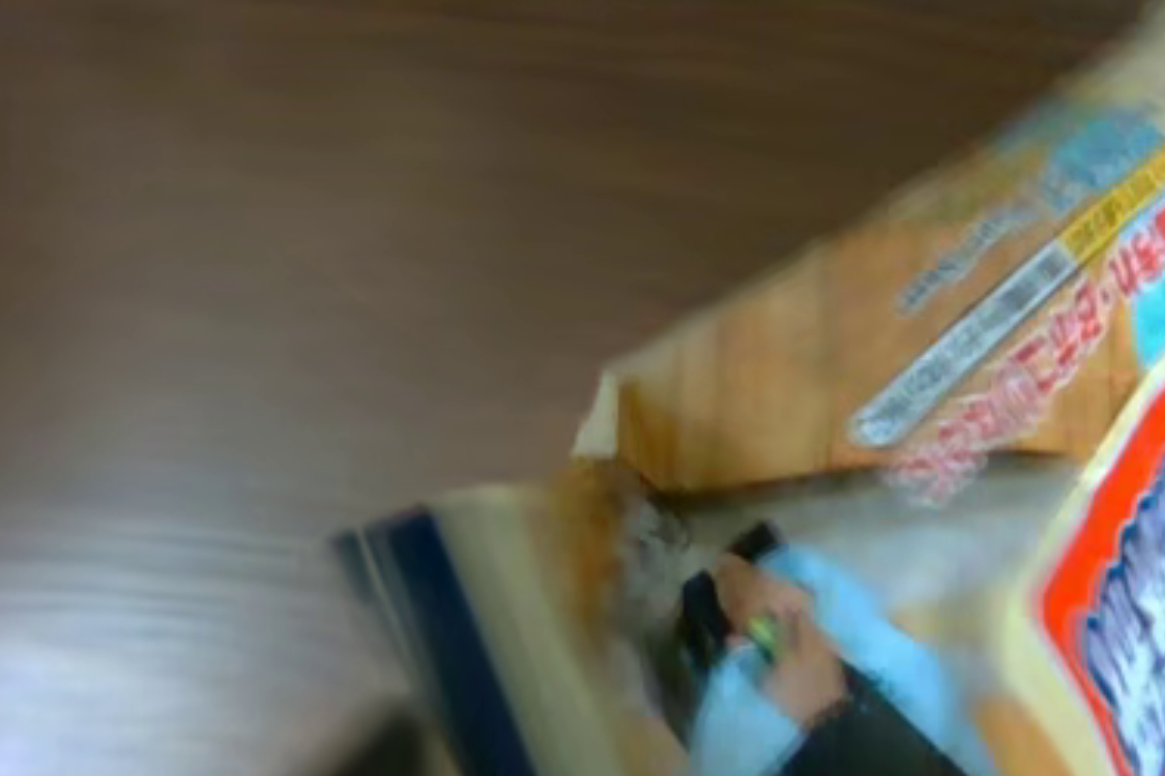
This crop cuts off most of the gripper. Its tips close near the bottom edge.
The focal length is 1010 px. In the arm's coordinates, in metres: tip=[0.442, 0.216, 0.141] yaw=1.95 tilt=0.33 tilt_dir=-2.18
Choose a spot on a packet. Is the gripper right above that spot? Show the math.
Packet: pixel (1023, 563)
Where the gripper would land: (750, 434)
Offset right in the image ≈ 0.056 m
Offset up in the image ≈ -0.015 m
Image right, in the arm's axes = (cos(yaw), sin(yaw)) = (cos(1.95), sin(1.95)) = (-0.370, 0.929)
Image up, in the arm's axes = (-sin(yaw), cos(yaw)) = (-0.929, -0.370)
Move = offset right × image right + offset up × image up = 0.056 × (-0.370, 0.929) + (-0.015) × (-0.929, -0.370) = (-0.007, 0.058) m
New position = tip + move = (0.442, 0.216) + (-0.007, 0.058) = (0.435, 0.274) m
Length of the move = √((-0.007)² + 0.058²) = 0.058 m
Lined up (within 0.02 m)? 0.058 ≥ 0.02, so no
